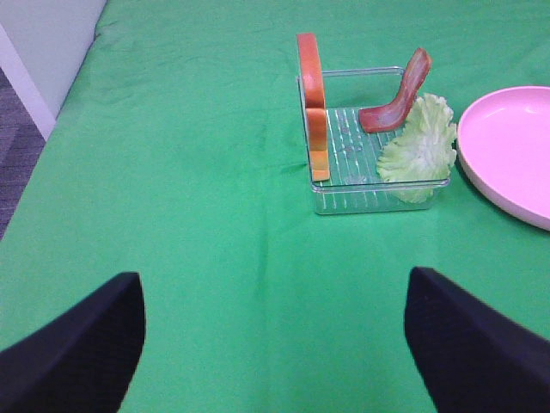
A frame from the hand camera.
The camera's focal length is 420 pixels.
<question>The slice at pixel x=313, y=103 is the target. How far do I shift sideways and vertically to align (cm)?</question>
<answer>right by 4.2, up by 0.5</answer>
<question>What is the distance between the camera and the slice at pixel x=313, y=103 (cm)?</question>
<answer>39.9</answer>
